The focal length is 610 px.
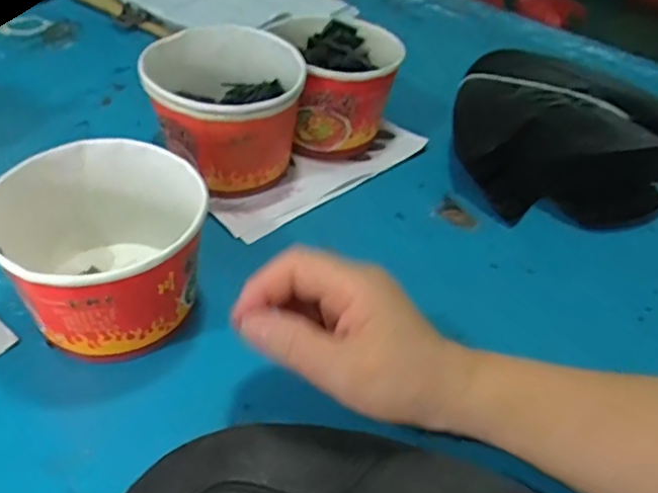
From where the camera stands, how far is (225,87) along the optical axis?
0.505m

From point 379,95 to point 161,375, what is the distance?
11.16 inches

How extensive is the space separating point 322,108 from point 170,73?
0.403 ft

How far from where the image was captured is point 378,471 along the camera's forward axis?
29.6 centimetres

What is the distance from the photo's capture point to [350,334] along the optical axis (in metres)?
0.292

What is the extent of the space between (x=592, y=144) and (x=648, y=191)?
0.068 meters

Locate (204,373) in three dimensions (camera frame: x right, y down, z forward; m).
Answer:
(-0.074, 0.075, 0.363)

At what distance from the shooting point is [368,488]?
289mm

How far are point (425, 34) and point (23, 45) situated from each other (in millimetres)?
478

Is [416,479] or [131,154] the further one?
[131,154]

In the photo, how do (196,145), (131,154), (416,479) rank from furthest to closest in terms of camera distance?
(196,145)
(131,154)
(416,479)

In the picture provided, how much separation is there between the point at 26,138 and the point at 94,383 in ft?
0.910

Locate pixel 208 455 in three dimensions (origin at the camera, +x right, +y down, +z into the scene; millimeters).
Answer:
(-60, 103, 303)

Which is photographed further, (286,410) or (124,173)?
(124,173)

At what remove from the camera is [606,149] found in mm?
481

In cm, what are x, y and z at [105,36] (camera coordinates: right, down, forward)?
(-24.0, -22.5, 65.8)

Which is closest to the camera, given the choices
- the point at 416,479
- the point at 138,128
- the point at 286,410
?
the point at 416,479

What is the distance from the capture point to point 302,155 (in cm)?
52.2

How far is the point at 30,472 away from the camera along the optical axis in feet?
1.018

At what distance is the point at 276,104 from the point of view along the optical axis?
1.411ft

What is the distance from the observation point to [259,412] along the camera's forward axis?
34.5 centimetres

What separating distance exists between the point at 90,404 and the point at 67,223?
0.112 metres

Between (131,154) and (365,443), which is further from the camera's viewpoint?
(131,154)
